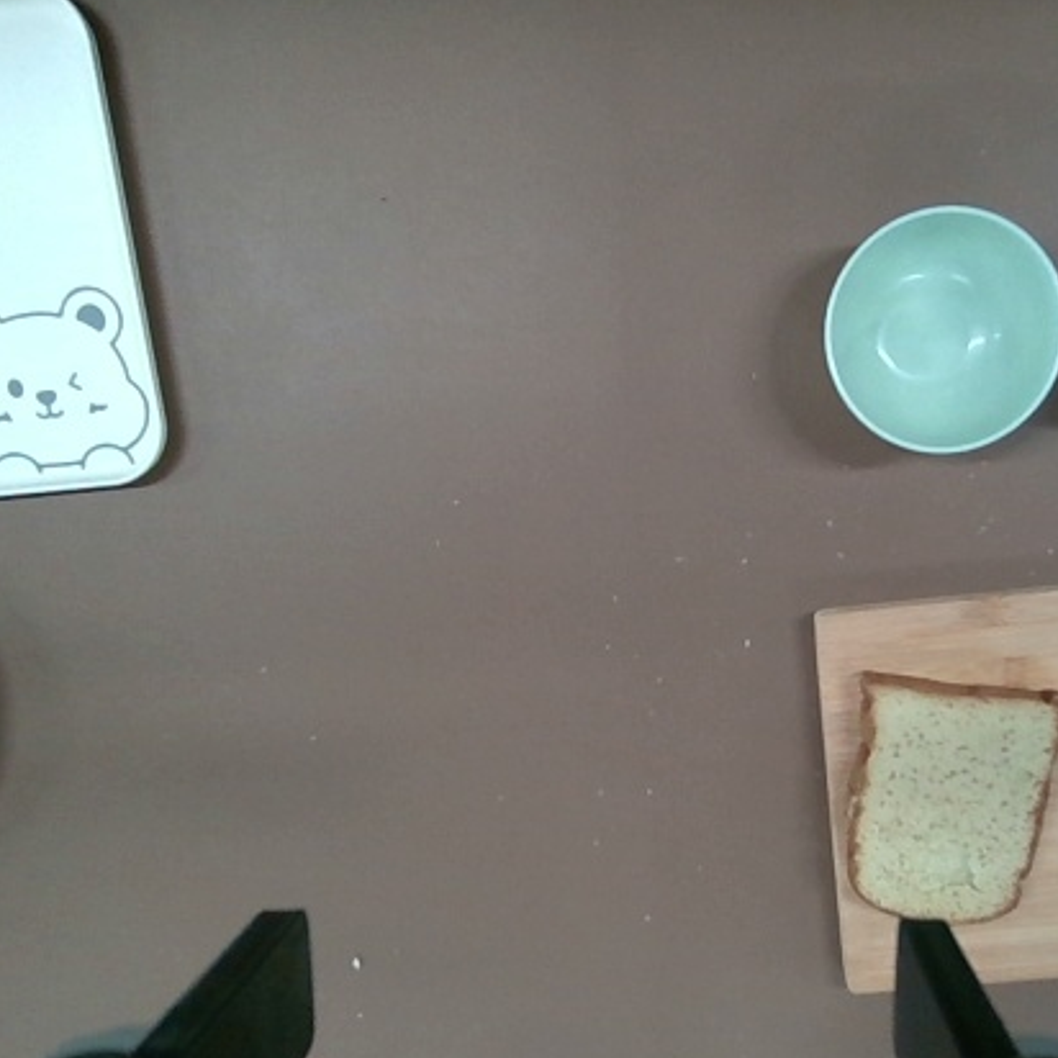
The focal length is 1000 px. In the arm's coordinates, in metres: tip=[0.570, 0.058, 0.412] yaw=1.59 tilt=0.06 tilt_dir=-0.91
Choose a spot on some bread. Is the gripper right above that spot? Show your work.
Bread: at (948, 792)
Where the gripper would land: (690, 572)
Gap right in the picture ~ 0.146 m
Gap up in the picture ~ -0.121 m
Picture right, in the arm's axes = (cos(yaw), sin(yaw)) = (cos(1.59), sin(1.59)) = (-0.019, 1.000)
Picture up, in the arm's axes = (-sin(yaw), cos(yaw)) = (-1.000, -0.019)
Move = gap right * picture right + gap up * picture up = 0.146 * (-0.019, 1.000) + (-0.121) * (-1.000, -0.019) = (0.118, 0.148) m
New position = tip + move = (0.570, 0.058) + (0.118, 0.148) = (0.688, 0.206) m
Distance to move = sqrt(0.118**2 + 0.148**2) = 0.189 m
Lined up (within 0.02 m)? 0.189 >= 0.02, so no
